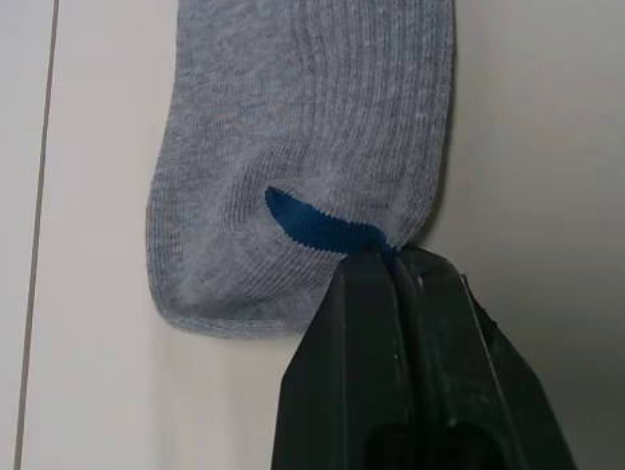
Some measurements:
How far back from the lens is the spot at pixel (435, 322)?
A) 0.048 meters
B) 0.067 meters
B
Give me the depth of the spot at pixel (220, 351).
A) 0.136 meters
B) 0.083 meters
A
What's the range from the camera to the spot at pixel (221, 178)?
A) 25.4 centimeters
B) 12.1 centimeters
B
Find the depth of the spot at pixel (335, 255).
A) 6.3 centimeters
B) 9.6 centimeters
B
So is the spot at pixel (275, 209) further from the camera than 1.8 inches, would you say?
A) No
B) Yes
B
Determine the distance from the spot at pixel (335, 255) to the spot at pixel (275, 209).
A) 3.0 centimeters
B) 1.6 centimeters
B
